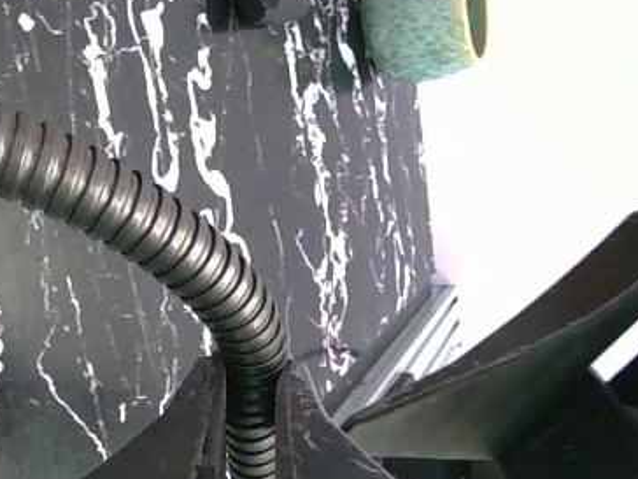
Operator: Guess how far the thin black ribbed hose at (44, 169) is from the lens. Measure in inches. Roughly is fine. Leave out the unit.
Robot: 4
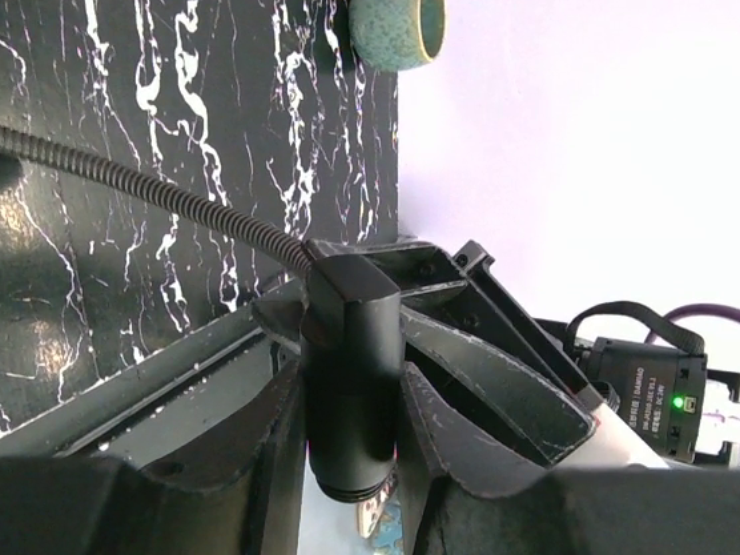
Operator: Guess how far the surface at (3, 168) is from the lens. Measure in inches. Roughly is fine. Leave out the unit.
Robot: 11
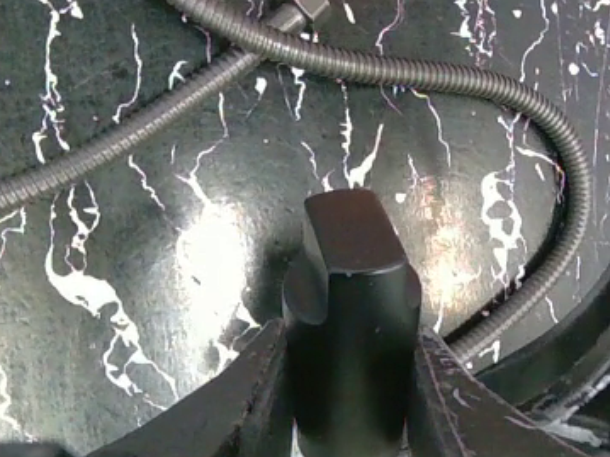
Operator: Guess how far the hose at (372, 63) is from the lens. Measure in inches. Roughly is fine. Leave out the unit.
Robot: 13
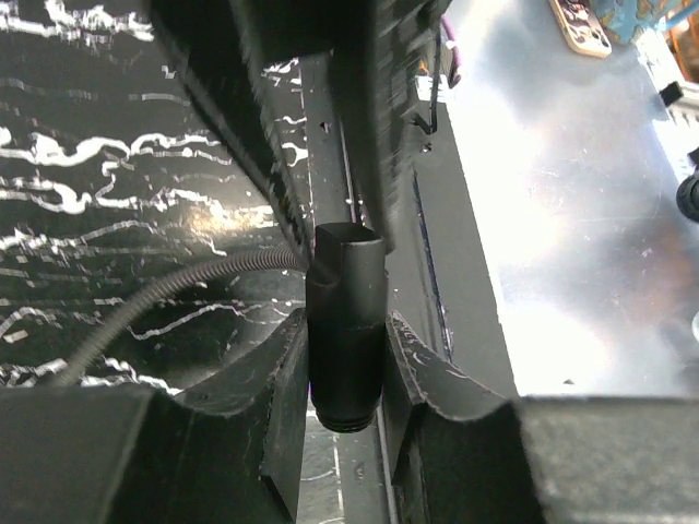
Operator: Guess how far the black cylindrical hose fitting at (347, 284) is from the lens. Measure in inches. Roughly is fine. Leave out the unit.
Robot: 5
